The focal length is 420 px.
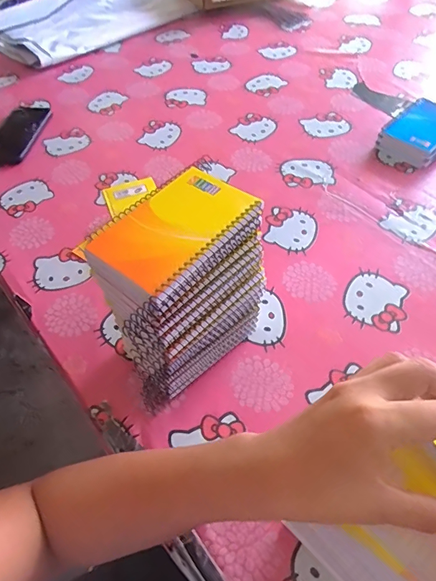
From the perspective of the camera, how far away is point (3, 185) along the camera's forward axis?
26.79 inches

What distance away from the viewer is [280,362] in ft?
1.550

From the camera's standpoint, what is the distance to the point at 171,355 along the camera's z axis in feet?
1.209

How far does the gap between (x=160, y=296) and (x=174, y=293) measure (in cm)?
2.4

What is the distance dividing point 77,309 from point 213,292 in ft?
0.756

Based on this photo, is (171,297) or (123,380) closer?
(171,297)

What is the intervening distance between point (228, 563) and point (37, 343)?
4.356ft

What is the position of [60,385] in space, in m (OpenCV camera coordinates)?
(-0.564, 0.338, 1.476)

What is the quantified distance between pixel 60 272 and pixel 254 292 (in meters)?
0.284

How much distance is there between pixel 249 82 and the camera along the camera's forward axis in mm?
864

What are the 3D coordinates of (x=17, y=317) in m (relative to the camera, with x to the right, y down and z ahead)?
(-0.796, 0.107, 1.646)

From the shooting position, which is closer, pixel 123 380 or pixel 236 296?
pixel 236 296

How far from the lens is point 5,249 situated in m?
0.589

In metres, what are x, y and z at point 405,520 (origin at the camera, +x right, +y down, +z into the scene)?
(0.097, 0.120, 0.219)

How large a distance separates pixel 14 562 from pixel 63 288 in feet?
1.140

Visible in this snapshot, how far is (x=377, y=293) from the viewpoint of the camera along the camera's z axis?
52.9 centimetres

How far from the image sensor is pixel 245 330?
18.31 inches

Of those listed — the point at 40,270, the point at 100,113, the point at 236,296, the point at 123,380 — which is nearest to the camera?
the point at 236,296

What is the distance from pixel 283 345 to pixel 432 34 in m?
0.900

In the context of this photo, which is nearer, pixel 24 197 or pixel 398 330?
pixel 398 330

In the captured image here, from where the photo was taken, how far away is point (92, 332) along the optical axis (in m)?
0.494

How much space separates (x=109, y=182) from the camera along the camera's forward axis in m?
0.680

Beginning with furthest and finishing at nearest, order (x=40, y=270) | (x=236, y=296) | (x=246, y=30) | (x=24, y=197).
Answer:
(x=246, y=30) > (x=24, y=197) > (x=40, y=270) > (x=236, y=296)
